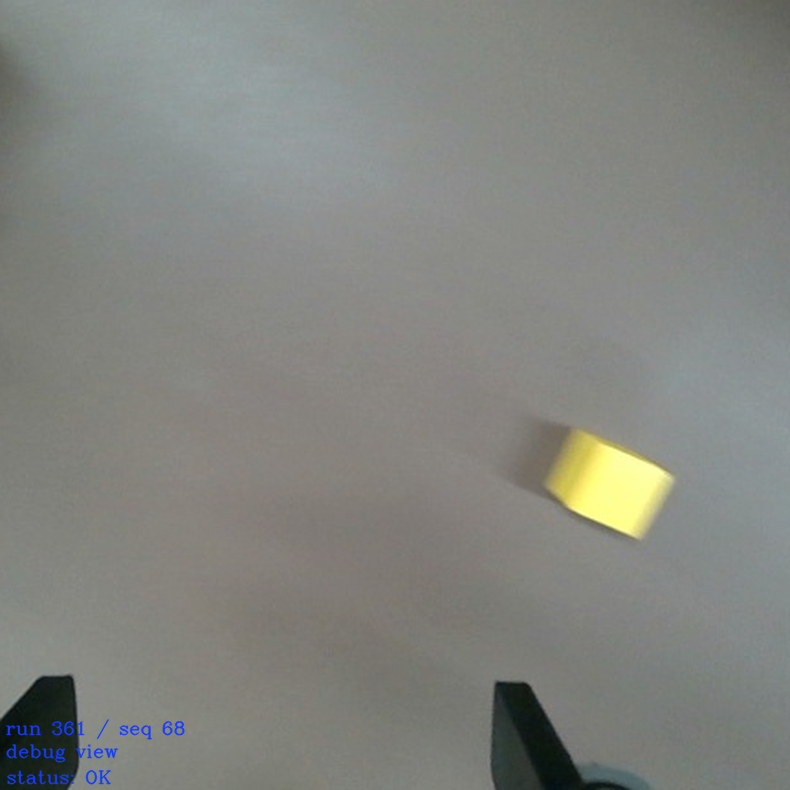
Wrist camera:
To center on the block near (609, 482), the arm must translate right.
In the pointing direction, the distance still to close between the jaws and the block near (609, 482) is 30 cm.
